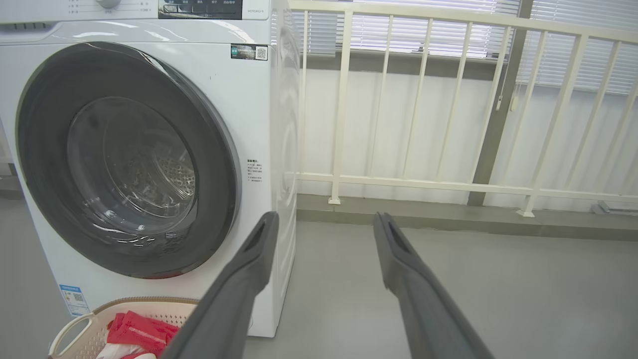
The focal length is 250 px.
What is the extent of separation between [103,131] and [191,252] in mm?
325

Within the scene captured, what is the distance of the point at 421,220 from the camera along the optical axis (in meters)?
1.363

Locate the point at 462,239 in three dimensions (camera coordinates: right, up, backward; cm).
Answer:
(76.3, -21.7, -127.5)

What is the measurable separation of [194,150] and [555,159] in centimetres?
191.5

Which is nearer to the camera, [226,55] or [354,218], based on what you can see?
[226,55]

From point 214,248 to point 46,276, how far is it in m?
0.881

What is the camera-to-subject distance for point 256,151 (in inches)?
19.34

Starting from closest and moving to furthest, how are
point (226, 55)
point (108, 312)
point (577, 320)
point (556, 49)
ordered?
point (226, 55) < point (108, 312) < point (577, 320) < point (556, 49)

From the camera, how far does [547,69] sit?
4.109 ft

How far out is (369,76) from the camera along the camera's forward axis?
4.506 ft

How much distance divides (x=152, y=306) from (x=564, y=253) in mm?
1749

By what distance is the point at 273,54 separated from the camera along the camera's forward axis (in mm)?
447

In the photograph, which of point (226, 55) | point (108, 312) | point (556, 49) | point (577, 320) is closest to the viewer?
point (226, 55)

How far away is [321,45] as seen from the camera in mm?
1301

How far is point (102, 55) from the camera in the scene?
0.410 meters

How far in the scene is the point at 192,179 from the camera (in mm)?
546

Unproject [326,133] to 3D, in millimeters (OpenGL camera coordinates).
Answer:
(58, 389, -1483)

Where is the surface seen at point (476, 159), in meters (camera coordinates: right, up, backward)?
(0.983, 0.237, -1.490)

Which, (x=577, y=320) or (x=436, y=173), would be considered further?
(x=436, y=173)

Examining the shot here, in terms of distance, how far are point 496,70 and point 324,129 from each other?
3.150 ft

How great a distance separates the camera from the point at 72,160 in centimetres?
53.1

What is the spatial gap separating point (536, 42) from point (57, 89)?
6.346 ft

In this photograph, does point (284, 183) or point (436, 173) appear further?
point (436, 173)
